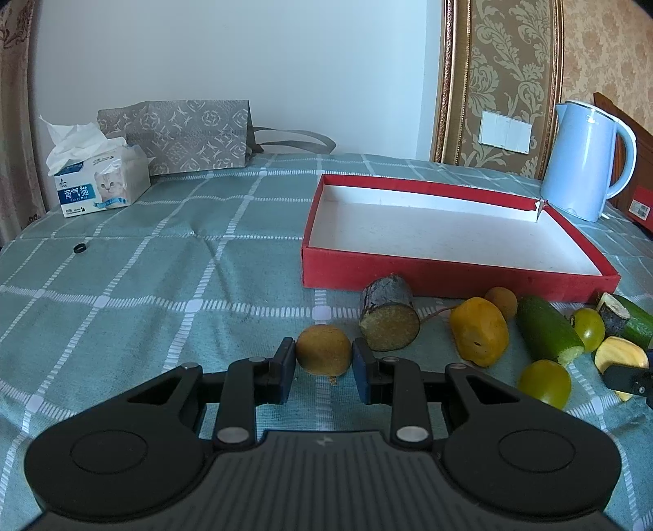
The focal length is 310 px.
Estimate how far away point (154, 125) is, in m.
0.419
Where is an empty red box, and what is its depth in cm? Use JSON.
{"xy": [449, 277], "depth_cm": 20.6}
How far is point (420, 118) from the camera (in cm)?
71.6
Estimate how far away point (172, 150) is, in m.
0.439
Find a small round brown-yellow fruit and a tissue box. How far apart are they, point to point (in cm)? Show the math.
Small round brown-yellow fruit: pixel (323, 354), depth ~ 14.0 cm
Tissue box: pixel (97, 180), depth ~ 32.3 cm
Difference in the image plane ~ 35.4 cm
Depth difference = 32.3 - 14.0 = 18.3 cm
Total distance = sqrt(difference in the image plane**2 + depth difference**2) = sqrt(35.4**2 + 18.3**2) = 39.9 cm
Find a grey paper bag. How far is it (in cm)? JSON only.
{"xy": [179, 137], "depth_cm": 43.7}
